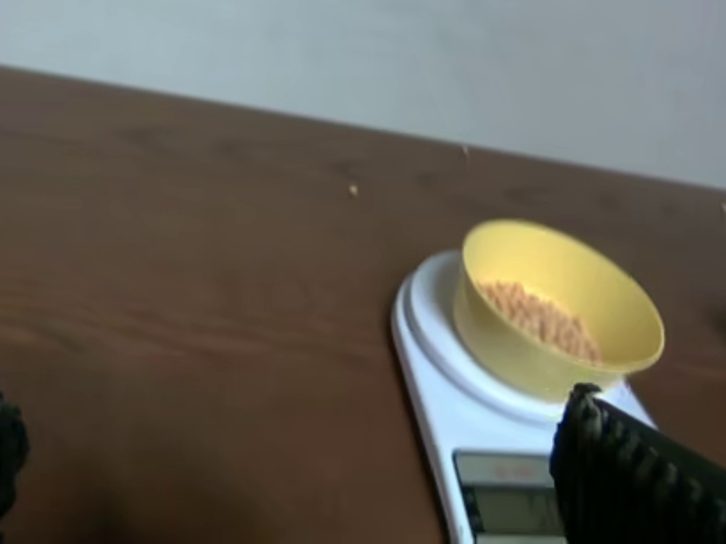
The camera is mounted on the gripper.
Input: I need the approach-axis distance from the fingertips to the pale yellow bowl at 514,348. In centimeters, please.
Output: roughly 16.9 cm
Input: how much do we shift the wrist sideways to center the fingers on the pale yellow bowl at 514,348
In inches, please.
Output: right by 4.5 in
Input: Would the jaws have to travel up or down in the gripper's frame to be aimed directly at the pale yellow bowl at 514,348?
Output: down
